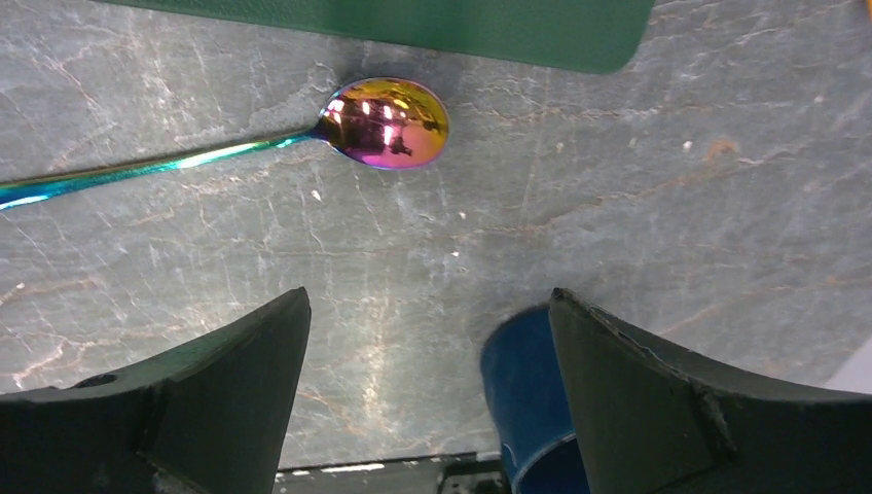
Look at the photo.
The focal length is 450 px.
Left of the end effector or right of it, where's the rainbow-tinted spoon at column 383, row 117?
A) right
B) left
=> B
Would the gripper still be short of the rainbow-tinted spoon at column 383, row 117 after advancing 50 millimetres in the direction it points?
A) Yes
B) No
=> A
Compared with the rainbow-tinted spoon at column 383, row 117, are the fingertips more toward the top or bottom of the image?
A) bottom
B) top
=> A
